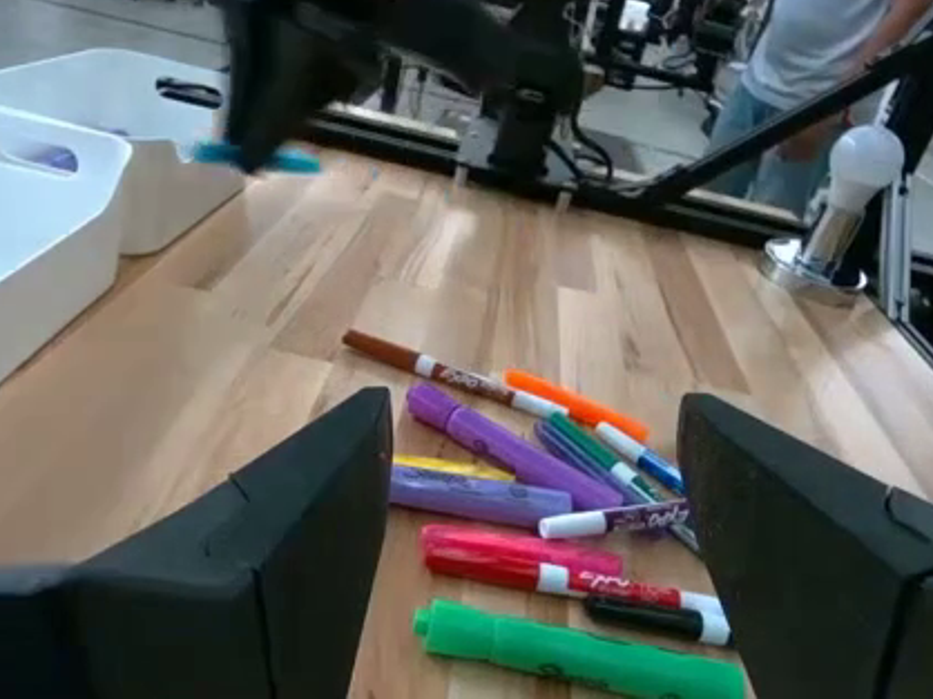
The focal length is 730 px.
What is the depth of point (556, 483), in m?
0.340
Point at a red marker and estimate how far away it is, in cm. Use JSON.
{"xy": [507, 572], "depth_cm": 28.8}
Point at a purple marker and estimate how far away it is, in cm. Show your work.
Position in the image: (463, 423)
Edges: (410, 394), (607, 508)
Size in pixels = sqrt((607 - 410)**2 + (508 - 394)**2) = 228 px
Physical size ~ 11.4 cm
Distance = focal length * physical size / size in pixels = 730 * 11.4 / 228 = 36.5 cm
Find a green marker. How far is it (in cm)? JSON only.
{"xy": [601, 655], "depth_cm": 25.5}
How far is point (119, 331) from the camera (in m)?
0.391
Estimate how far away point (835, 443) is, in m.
0.449
